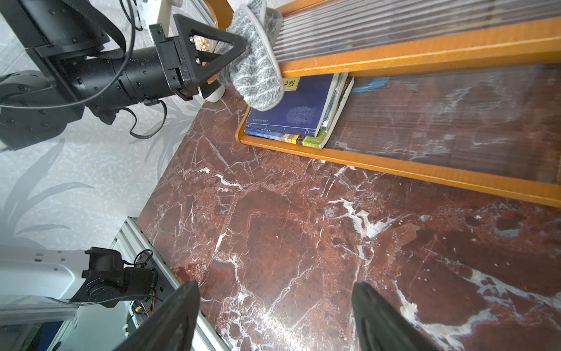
[request] How far from the camera would you say pixel (x=55, y=156) is?
[reply] about 528 mm
[request] which is nearer, pixel (x=306, y=99) or pixel (x=337, y=281)
[reply] pixel (x=337, y=281)
[request] So how far is pixel (x=81, y=44) from pixel (x=316, y=165)?
[reply] about 344 mm
[request] Checking: how far is pixel (x=320, y=257) from my camera right now?
[reply] about 299 mm
[request] What's the range from the camera to pixel (x=316, y=165)?
[reply] about 367 mm
